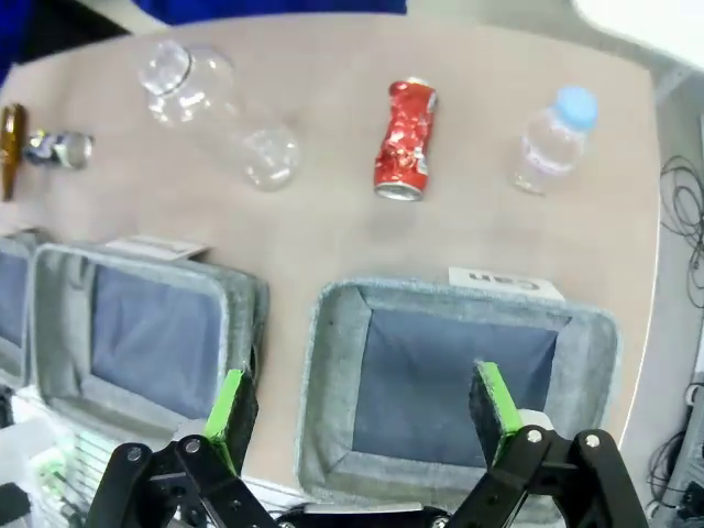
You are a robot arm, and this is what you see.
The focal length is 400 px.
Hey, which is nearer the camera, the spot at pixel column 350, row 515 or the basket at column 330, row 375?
the spot at pixel column 350, row 515
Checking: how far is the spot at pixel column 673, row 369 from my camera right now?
100.7 centimeters
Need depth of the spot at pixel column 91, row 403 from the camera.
44.6 centimeters
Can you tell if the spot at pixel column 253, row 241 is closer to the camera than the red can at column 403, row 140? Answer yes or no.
no
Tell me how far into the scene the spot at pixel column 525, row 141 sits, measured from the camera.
32.1 centimeters
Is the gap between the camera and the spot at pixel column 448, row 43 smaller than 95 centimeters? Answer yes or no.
yes
